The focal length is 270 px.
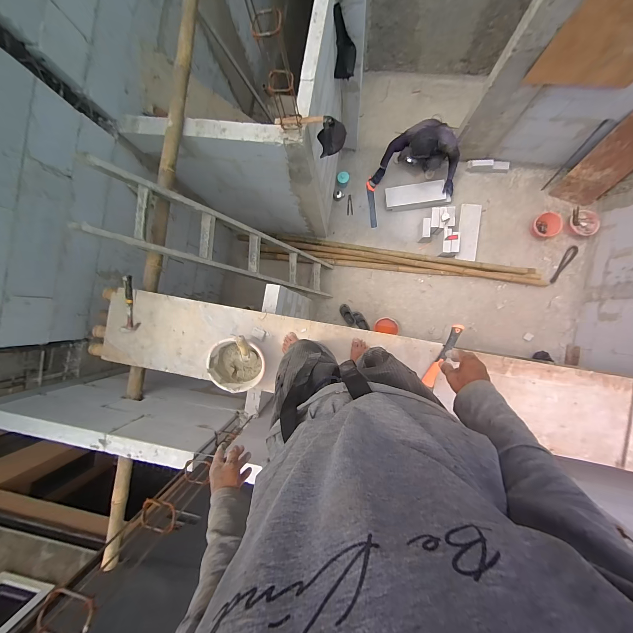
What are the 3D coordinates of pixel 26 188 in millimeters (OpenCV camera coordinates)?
(-1291, -571, 1185)

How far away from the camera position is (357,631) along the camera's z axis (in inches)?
5.28

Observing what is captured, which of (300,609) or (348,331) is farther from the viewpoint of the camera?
(348,331)

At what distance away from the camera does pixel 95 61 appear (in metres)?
1.360

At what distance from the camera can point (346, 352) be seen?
1.288 m

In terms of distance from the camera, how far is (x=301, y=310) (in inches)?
91.67

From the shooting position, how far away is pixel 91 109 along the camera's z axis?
1.427 meters

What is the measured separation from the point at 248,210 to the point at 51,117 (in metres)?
1.588

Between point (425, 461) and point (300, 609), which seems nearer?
point (300, 609)

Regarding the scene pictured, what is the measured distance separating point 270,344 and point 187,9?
5.950 ft

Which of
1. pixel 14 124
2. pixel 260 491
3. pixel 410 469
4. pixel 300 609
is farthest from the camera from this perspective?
pixel 14 124

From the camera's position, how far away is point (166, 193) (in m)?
1.376

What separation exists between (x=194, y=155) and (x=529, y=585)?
2.208 metres

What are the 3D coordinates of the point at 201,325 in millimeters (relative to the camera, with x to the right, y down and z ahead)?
(-584, 46, 1357)

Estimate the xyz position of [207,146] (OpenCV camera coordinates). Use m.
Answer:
(-0.707, -1.101, 1.728)

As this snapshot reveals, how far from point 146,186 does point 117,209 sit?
0.488 m

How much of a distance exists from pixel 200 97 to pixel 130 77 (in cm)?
47.6

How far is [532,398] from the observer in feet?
3.773

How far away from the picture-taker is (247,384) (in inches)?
45.79

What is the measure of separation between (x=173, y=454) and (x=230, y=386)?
33.7 cm

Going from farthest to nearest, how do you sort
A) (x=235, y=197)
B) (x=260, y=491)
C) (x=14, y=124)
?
(x=235, y=197)
(x=14, y=124)
(x=260, y=491)

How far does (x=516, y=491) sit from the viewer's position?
1.014 feet

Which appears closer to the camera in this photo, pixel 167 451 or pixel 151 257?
pixel 167 451
